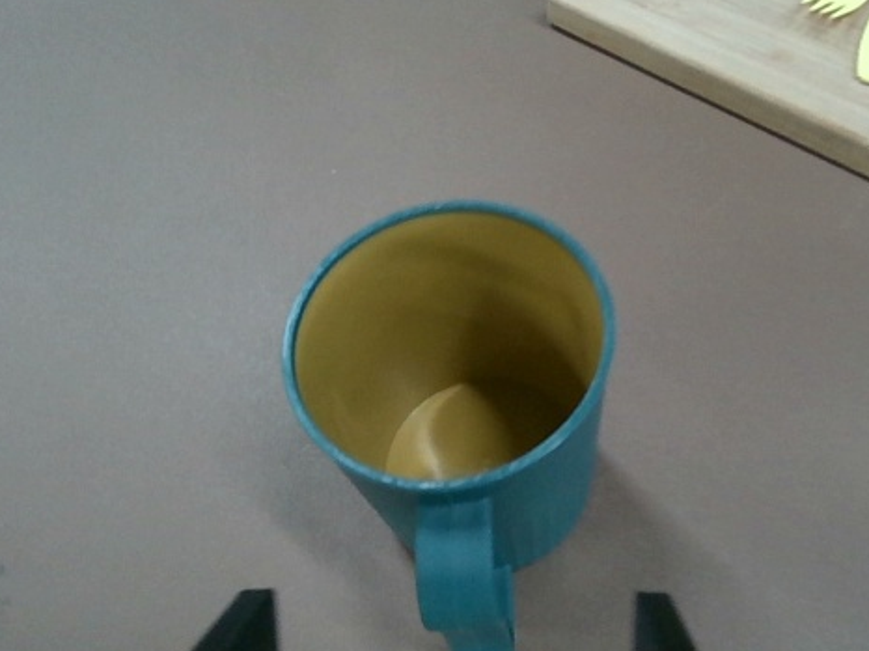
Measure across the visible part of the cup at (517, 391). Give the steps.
Real size ≈ 7.1 cm
Edge pixels: (359, 490), (614, 332)
Size in the image = √((614 − 359)² + (490 − 332)²) = 300 px
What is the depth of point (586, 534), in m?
0.247
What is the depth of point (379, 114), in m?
0.362
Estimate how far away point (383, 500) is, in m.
0.176
